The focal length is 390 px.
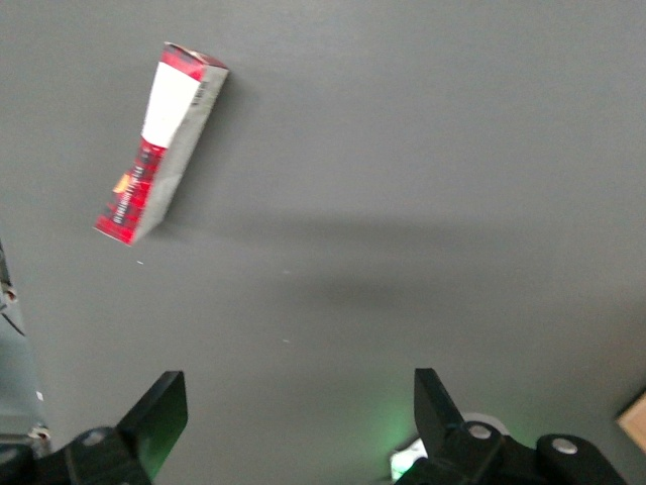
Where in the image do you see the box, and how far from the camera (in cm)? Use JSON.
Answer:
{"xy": [160, 141], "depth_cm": 38.9}

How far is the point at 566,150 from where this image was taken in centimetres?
48.7

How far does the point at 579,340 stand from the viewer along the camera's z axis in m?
0.58

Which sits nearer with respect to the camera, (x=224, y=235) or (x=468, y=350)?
(x=224, y=235)

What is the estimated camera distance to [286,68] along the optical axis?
17.99 inches

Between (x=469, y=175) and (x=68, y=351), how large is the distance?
63.8cm

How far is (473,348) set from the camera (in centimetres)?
59.0

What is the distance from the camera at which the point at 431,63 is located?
45.4 centimetres

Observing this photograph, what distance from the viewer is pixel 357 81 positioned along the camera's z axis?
0.46 metres

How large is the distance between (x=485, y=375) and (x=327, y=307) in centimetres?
27.3

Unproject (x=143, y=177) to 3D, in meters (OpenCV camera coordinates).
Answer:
(-0.187, -0.072, 0.400)

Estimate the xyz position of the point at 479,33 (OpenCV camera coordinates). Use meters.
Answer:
(0.175, -0.243, 0.443)

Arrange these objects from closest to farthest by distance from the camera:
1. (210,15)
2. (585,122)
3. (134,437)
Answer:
(134,437)
(210,15)
(585,122)

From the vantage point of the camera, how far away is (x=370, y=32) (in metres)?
0.44

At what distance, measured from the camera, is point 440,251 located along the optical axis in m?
0.54

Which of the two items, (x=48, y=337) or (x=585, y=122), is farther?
(x=48, y=337)

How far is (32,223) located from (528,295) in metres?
0.69

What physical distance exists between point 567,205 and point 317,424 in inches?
19.63
